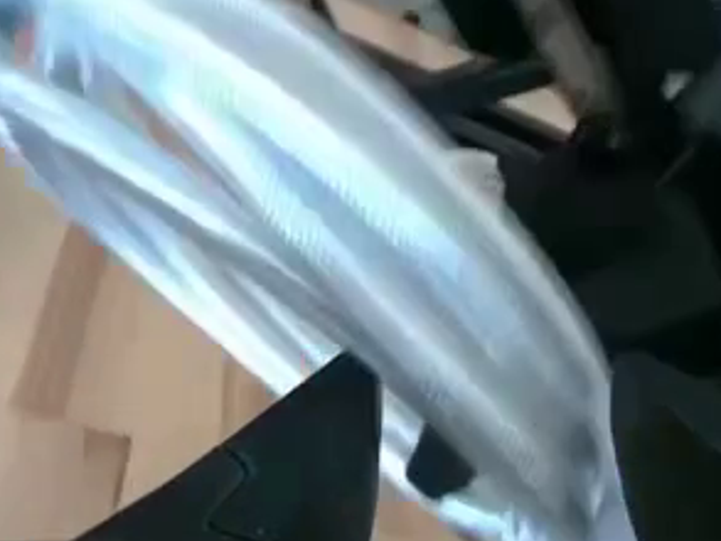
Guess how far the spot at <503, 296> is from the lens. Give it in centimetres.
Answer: approx. 11.0 centimetres
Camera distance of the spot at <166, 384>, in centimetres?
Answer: approx. 32.4 centimetres
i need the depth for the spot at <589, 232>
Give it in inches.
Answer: approx. 6.3 inches
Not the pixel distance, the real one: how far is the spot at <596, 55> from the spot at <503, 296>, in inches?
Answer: approx. 2.7 inches
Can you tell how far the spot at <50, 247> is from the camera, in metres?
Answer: approx. 0.346 metres
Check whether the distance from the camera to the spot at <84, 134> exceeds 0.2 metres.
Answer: no
